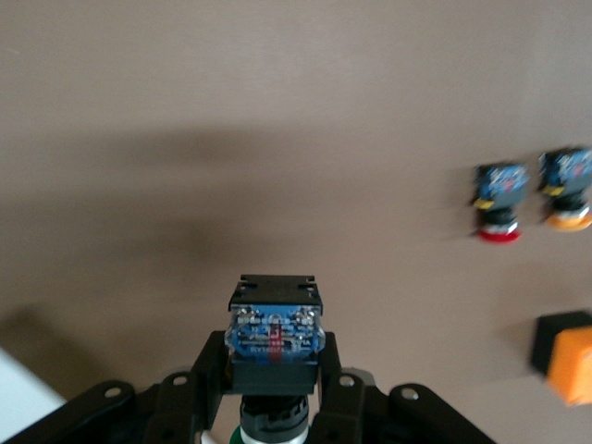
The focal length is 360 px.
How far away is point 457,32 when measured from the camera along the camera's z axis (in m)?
0.314

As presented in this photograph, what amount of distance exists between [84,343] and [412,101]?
0.395m

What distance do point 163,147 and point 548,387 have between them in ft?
1.870

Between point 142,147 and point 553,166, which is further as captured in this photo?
point 553,166

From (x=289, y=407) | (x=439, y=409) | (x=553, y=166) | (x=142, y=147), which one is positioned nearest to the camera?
(x=439, y=409)

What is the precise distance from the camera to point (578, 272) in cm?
42.7

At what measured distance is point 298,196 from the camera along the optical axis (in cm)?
34.0

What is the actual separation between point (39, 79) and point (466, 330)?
49.5 centimetres

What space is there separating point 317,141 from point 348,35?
92 millimetres

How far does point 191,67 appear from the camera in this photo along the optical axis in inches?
11.42

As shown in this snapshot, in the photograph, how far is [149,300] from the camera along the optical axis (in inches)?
13.79

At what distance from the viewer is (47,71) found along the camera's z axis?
275 millimetres

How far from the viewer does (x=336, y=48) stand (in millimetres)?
303

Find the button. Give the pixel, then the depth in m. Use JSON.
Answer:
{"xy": [276, 324], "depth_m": 0.133}

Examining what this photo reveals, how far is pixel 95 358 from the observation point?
36.2 centimetres

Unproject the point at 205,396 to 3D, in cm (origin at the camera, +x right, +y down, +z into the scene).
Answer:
(-3.2, 6.0, 12.3)

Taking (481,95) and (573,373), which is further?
(573,373)

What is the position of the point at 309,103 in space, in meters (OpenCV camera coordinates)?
(0.010, -0.106, 0.314)
